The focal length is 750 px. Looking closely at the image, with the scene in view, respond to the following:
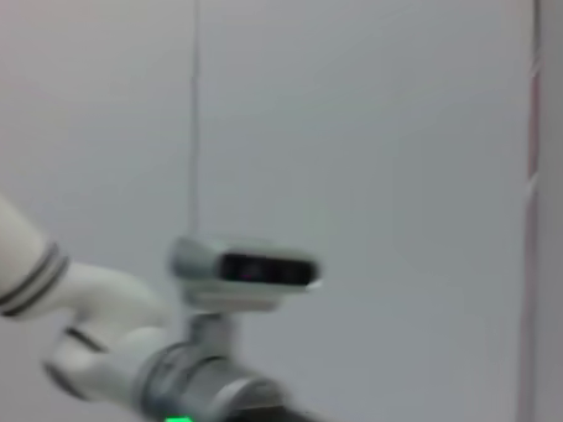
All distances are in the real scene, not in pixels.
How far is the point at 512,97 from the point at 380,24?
18.8cm

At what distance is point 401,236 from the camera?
0.885 m

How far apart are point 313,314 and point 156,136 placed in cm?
26.9

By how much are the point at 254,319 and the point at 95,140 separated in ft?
0.860

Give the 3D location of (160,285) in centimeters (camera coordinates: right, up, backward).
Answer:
(-13.3, -8.2, -82.8)

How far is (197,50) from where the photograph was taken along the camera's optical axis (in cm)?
82.8

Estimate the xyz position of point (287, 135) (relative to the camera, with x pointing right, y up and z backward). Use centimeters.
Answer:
(0.7, 8.6, -85.2)

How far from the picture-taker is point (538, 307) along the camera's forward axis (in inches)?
35.69

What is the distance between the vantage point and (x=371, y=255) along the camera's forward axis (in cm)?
87.8

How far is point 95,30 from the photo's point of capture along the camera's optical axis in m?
0.805

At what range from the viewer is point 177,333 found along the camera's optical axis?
2.734 ft

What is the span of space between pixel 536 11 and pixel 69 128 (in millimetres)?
562

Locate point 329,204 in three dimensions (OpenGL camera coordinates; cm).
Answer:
(5.6, 0.7, -86.5)

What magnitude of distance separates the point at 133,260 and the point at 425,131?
0.369 meters

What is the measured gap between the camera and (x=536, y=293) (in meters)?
0.909

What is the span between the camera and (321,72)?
858mm

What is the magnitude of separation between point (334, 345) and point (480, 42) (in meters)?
0.403

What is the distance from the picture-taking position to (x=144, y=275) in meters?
0.824
